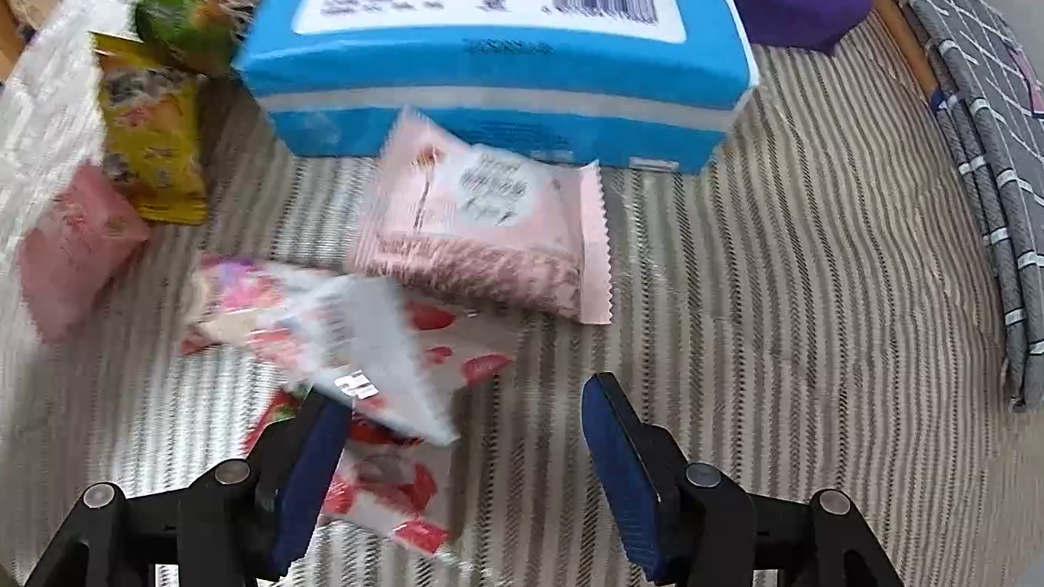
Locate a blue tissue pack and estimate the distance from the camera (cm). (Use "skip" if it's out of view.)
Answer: [496, 26], 11.7 centimeters
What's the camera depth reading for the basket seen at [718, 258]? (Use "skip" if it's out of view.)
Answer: skip
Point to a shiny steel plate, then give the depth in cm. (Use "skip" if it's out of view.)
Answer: skip
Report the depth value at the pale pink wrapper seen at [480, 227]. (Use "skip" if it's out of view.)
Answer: 13.9 centimeters
